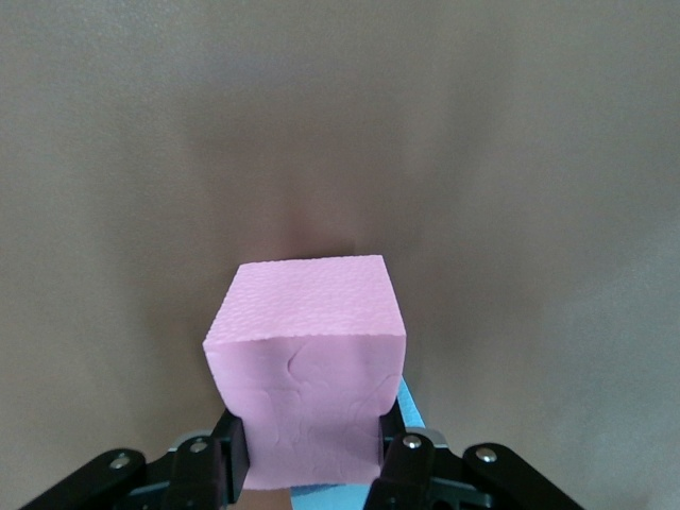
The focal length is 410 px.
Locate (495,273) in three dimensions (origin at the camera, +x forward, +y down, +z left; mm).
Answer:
(196, 8, -73)

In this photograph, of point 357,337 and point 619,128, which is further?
point 619,128

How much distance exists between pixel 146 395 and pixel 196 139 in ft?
0.403

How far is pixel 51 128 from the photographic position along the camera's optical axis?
0.460ft

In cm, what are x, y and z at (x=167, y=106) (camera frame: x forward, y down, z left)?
(14.3, -5.3, 6.2)

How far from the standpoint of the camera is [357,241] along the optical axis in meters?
0.177

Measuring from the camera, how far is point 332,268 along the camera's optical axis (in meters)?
0.156

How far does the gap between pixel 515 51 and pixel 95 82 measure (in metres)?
0.151

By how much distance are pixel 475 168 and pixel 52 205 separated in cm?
16.5

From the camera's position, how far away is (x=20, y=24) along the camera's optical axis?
0.127m

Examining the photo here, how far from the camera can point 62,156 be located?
0.145 metres

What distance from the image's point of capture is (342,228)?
6.83 inches

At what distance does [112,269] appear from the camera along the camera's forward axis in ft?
0.540

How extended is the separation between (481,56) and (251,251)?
11.7 cm

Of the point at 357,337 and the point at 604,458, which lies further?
the point at 604,458

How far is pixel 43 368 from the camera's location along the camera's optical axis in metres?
0.177

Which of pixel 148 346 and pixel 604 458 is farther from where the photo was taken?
pixel 604 458
